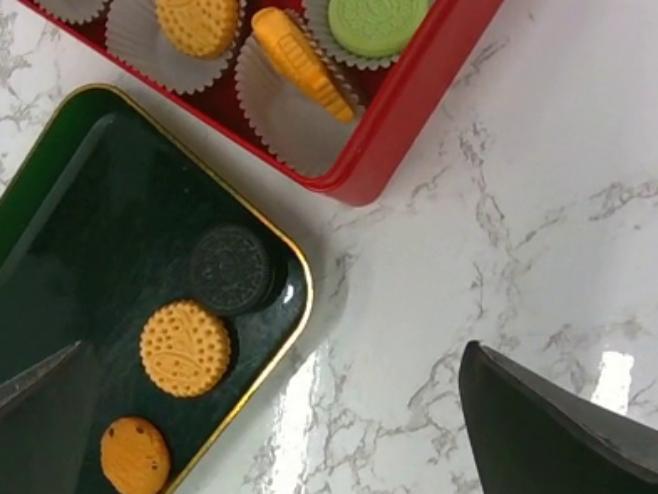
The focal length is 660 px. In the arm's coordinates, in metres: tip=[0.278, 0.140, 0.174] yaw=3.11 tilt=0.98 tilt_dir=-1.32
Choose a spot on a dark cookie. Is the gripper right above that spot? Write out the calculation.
Dark cookie: at (236, 278)
Where the gripper would land: (414, 335)
Error right in the image ≈ -0.082 m
Error up in the image ≈ 0.027 m
Image right, in the arm's axes = (cos(yaw), sin(yaw)) = (cos(3.11), sin(3.11)) = (-1.000, 0.032)
Image up, in the arm's axes = (-sin(yaw), cos(yaw)) = (-0.032, -1.000)
Move = error right × image right + error up × image up = -0.082 × (-1.000, 0.032) + 0.027 × (-0.032, -1.000) = (0.081, -0.030) m
Target = tip + move = (0.278, 0.140) + (0.081, -0.030) = (0.359, 0.110) m
Length of the move = √(0.081² + (-0.030)²) = 0.086 m
Lined up (within 0.02 m)? 0.086 ≥ 0.02, so no
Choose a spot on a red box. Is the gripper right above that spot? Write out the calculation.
Red box: at (404, 92)
Where the gripper would land: (414, 335)
Error right in the image ≈ 0.007 m
Error up in the image ≈ 0.096 m
Image right, in the arm's axes = (cos(yaw), sin(yaw)) = (cos(3.11), sin(3.11)) = (-1.000, 0.032)
Image up, in the arm's axes = (-sin(yaw), cos(yaw)) = (-0.032, -1.000)
Move = error right × image right + error up × image up = 0.007 × (-1.000, 0.032) + 0.096 × (-0.032, -1.000) = (-0.010, -0.096) m
Target = tip + move = (0.278, 0.140) + (-0.010, -0.096) = (0.268, 0.044) m
Length of the move = √((-0.010)² + (-0.096)²) = 0.097 m
Lined up (within 0.02 m)? 0.097 ≥ 0.02, so no
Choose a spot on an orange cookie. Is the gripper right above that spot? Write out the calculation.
Orange cookie: at (183, 337)
Where the gripper would land: (414, 335)
Error right in the image ≈ -0.112 m
Error up in the image ≈ -0.002 m
Image right, in the arm's axes = (cos(yaw), sin(yaw)) = (cos(3.11), sin(3.11)) = (-1.000, 0.032)
Image up, in the arm's axes = (-sin(yaw), cos(yaw)) = (-0.032, -1.000)
Move = error right × image right + error up × image up = -0.112 × (-1.000, 0.032) + (-0.002) × (-0.032, -1.000) = (0.112, -0.002) m
Target = tip + move = (0.278, 0.140) + (0.112, -0.002) = (0.390, 0.138) m
Length of the move = √(0.112² + (-0.002)²) = 0.112 m
Lined up (within 0.02 m)? 0.112 ≥ 0.02, so no
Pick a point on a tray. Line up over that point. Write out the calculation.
Tray: at (79, 253)
Where the gripper would land: (414, 335)
Error right in the image ≈ -0.186 m
Error up in the image ≈ 0.044 m
Image right, in the arm's axes = (cos(yaw), sin(yaw)) = (cos(3.11), sin(3.11)) = (-1.000, 0.032)
Image up, in the arm's axes = (-sin(yaw), cos(yaw)) = (-0.032, -1.000)
Move = error right × image right + error up × image up = -0.186 × (-1.000, 0.032) + 0.044 × (-0.032, -1.000) = (0.185, -0.050) m
Target = tip + move = (0.278, 0.140) + (0.185, -0.050) = (0.463, 0.090) m
Length of the move = √(0.185² + (-0.050)²) = 0.192 m
Lined up before the move (within 0.02 m)? 0.192 ≥ 0.02, so no
